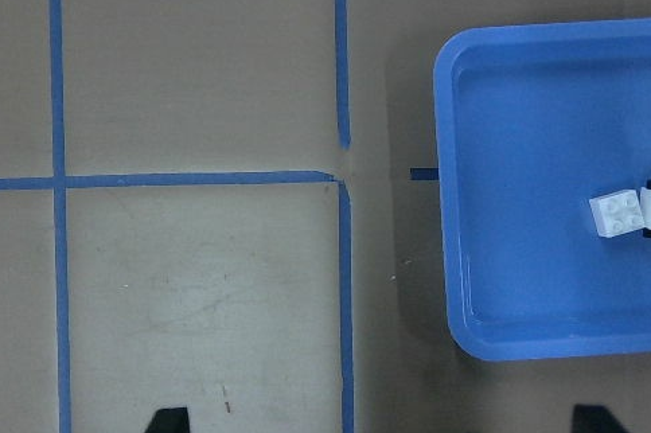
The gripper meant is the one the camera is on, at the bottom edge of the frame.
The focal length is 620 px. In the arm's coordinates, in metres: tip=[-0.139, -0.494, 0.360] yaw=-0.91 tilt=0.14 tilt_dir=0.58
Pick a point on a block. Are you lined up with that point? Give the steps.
Block: pixel (618, 214)
Where the gripper would land: (350, 268)
Offset right in the picture ≈ 0.219 m
Offset up in the picture ≈ 0.042 m
Picture right, in the arm's axes = (cos(yaw), sin(yaw)) = (cos(-0.91), sin(-0.91)) = (0.614, -0.790)
Picture up, in the arm's axes = (-sin(yaw), cos(yaw)) = (0.790, 0.614)
Move = offset right × picture right + offset up × picture up = 0.219 × (0.614, -0.790) + 0.042 × (0.790, 0.614) = (0.168, -0.147) m
Target = tip + move = (-0.139, -0.494) + (0.168, -0.147) = (0.029, -0.641) m
Distance to move = √(0.168² + (-0.147)²) = 0.223 m
Lined up (within 0.02 m)? 0.223 ≥ 0.02, so no
